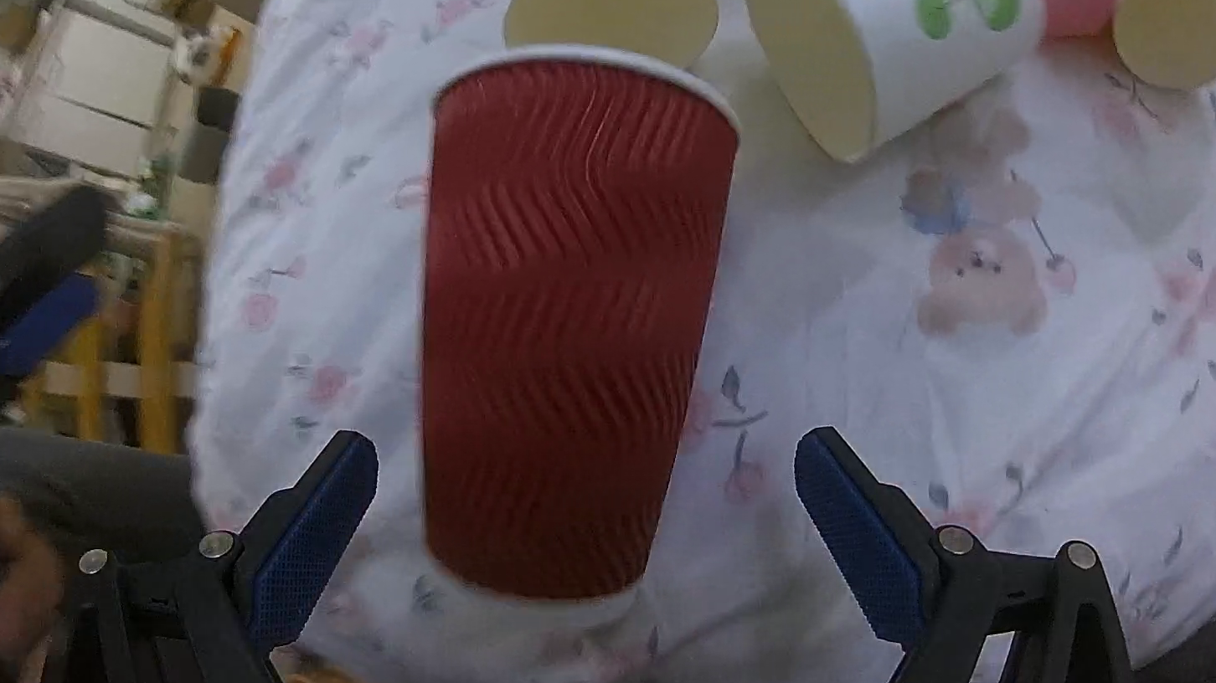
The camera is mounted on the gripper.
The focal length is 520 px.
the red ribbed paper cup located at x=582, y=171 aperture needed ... 65 millimetres
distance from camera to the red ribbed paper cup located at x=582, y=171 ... 101 millimetres
